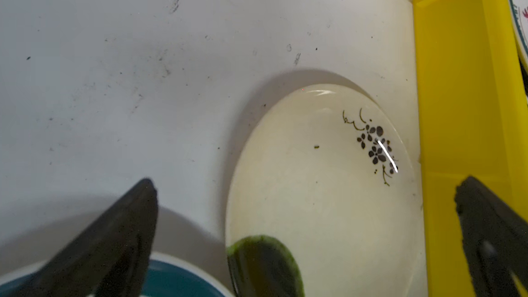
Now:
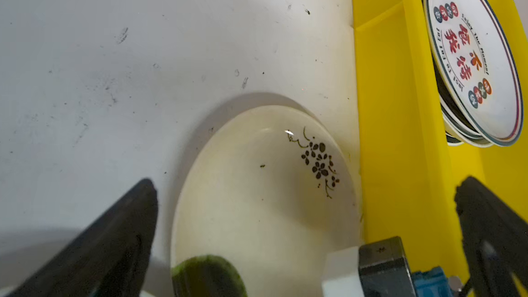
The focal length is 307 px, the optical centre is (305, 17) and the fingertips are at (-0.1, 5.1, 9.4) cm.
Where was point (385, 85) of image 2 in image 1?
[451, 68]
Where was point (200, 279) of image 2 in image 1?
[255, 260]
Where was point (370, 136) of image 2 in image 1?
[432, 122]
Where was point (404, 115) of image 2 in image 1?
[476, 101]
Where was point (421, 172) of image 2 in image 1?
[498, 167]
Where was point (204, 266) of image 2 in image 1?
[258, 246]
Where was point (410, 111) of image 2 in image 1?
[485, 98]
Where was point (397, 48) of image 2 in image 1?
[468, 26]
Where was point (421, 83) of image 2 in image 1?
[501, 67]
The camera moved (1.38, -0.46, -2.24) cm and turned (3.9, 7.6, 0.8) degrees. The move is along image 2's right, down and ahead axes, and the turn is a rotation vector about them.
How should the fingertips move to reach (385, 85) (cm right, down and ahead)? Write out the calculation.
Match in image 1: (451, 68)
Lens distortion: small
Without the rotation = (451, 68) rotated by (-3.9, -7.6, -0.8) degrees = (406, 85)
Shift in x = 406 − 385 = 21 px
Pixels from centre = 406 − 305 = 101 px
Depth = (focal length × move right − pixels from centre × move ahead) ÷ shift = (307 × 1.38 − 101 × (-2.24)) ÷ 21 = (423.66 − (-226.24)) ÷ 21 = 649.9 ÷ 21 = 30.9 cm
Right of the camera ≈ 8.0 cm
Down from the camera ≈ 6.5 cm
From the fingertips = (right, down, depth) − fingertips = (8.0, 6.5, 30.9) − (-0.1, 5.1, 9.4) = (8.1, 1.4, 21.5) cm
Between the fingers? no
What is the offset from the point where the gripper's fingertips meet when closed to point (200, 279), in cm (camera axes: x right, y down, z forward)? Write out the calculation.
Match in image 1: (255, 260)
Lens distortion: small
Without the rotation = (255, 260) rotated by (-3.9, -7.6, -0.8) degrees = (211, 306)
Shift in y = 306 − 279 = 27 px
Pixels from centre = 306 − 17 = 289 px
Depth = (focal length × move down − pixels from centre × move ahead) ÷ shift = (307 × (-0.46) − 289 × (-2.24)) ÷ 27 = (-141.22 − (-647.36)) ÷ 27 = 506.14 ÷ 27 = 18.7 cm
Right of the camera ≈ -6.4 cm
Down from the camera ≈ 15.0 cm
From the fingertips = (right, down, depth) − fingertips = (-6.4, 15.0, 18.7) − (-0.1, 5.1, 9.4) = (-6.3, 9.9, 9.3) cm
Between the fingers? no
